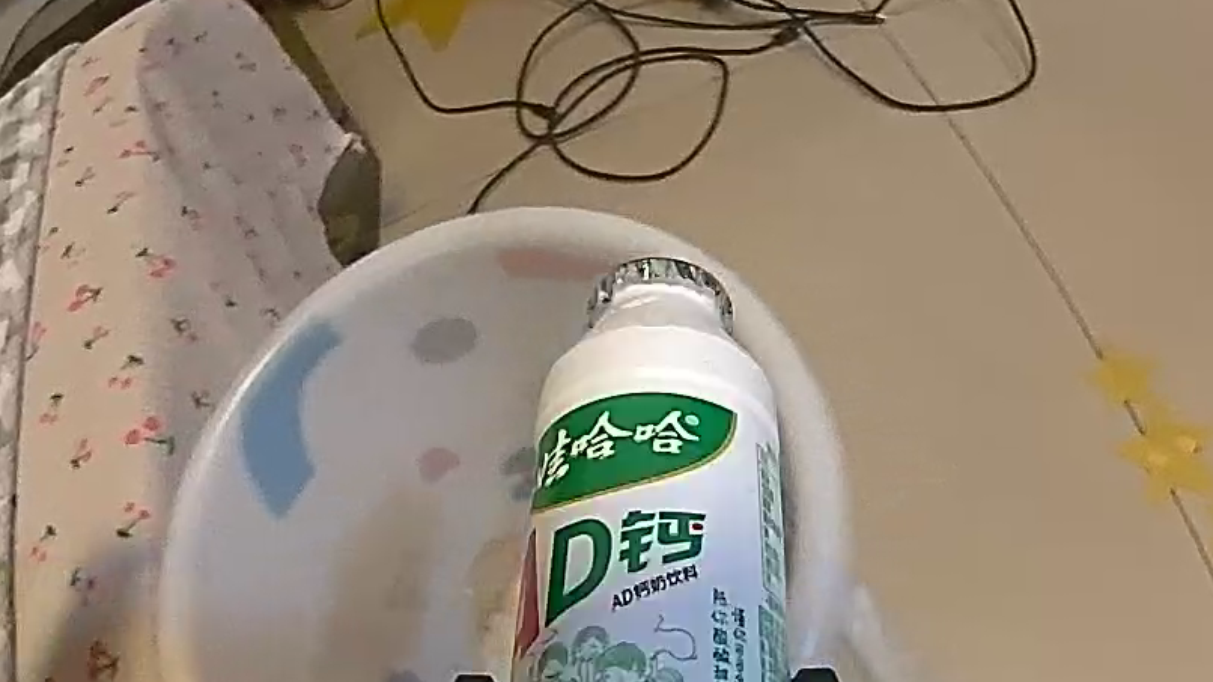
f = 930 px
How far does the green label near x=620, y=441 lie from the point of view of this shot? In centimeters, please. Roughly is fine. 12 centimeters
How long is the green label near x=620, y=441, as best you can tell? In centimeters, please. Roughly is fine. 3 centimeters
